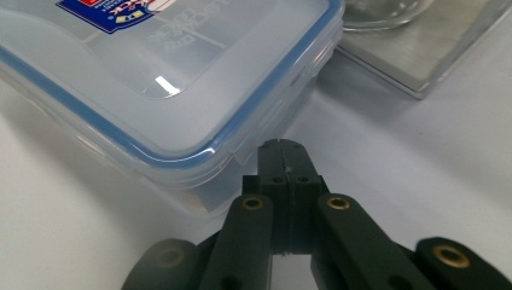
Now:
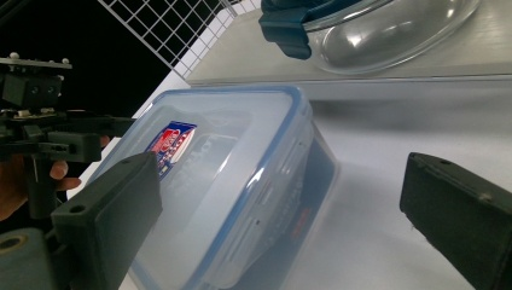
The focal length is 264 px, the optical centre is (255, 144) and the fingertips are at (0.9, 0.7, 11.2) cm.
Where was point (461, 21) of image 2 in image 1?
[397, 23]
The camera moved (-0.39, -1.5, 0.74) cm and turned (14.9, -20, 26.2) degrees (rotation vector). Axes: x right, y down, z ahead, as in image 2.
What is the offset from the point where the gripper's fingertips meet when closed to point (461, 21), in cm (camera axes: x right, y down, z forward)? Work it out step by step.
In image 1: (397, 23)
Lens distortion: small
With the camera's turn undone = (397, 23) rotated by (-14.9, 20, -26.2) degrees = (446, 3)
Shift in y = 3 - 21 = -18 px
Pixels from centre = 3 - 144 = -141 px
Depth = (focal length * move down - pixels from centre * move ahead) / shift = (264 * (-1.5) - (-141) * 0.74) / (-18) = (-396 - (-104.34)) / (-18) = -291.66 / (-18) = 16.2 cm
Right of the camera: about 12.8 cm
Down from the camera: about -7.7 cm
From the fingertips = (right, down, depth) - fingertips = (12.8, -7.7, 16.2) - (0.9, 0.7, 11.2) = (11.9, -8.4, 5.0) cm
Would closing now pinch that exact spot? no
